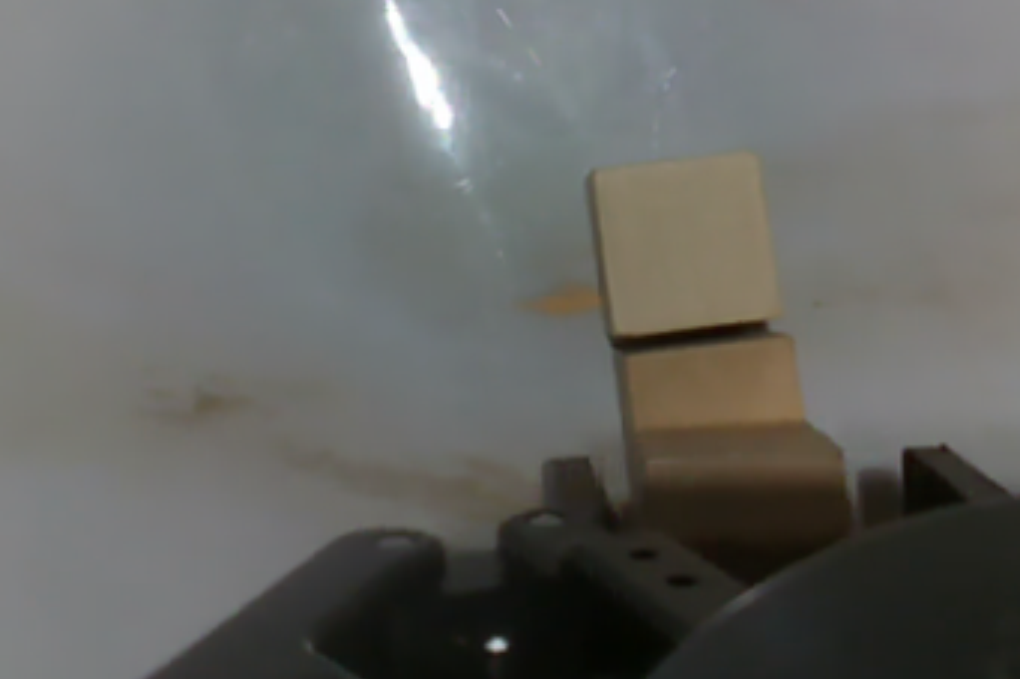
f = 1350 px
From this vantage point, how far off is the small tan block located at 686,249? About 23.5 cm.
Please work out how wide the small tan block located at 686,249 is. Around 3.0 cm, I'd say.
